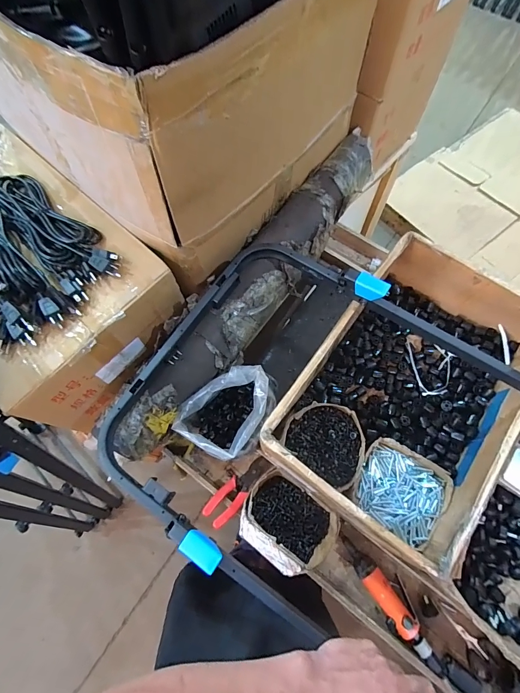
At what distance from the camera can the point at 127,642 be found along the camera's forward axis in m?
1.162

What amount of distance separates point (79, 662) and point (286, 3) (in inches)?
68.09

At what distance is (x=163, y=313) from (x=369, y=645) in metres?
0.588

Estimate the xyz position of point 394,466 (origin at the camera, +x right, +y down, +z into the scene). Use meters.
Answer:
(0.256, 0.227, 0.662)

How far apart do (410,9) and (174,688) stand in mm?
1029

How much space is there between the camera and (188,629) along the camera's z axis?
0.650m

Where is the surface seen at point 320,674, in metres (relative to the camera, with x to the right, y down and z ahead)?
(0.066, 0.362, 0.384)

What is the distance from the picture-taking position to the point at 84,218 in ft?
2.114

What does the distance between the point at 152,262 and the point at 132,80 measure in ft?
0.953

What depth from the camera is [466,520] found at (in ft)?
1.730

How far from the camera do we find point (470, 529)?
528 millimetres

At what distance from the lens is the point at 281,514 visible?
26.80 inches

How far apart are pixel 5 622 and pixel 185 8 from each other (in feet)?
5.822

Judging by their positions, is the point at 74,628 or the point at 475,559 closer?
the point at 475,559

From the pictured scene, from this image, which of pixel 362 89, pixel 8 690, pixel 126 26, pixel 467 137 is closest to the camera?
pixel 126 26

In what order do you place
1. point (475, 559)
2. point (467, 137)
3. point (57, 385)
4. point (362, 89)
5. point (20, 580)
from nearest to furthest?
1. point (57, 385)
2. point (475, 559)
3. point (362, 89)
4. point (20, 580)
5. point (467, 137)

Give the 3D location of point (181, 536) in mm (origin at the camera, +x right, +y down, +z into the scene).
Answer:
(-105, 255, 468)

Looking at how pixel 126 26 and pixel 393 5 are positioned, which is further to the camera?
pixel 393 5

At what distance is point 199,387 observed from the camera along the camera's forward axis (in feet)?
2.130

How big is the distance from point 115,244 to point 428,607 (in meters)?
0.894

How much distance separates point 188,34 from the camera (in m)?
0.352

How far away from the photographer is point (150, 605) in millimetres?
1214

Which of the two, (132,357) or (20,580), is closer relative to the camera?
(132,357)
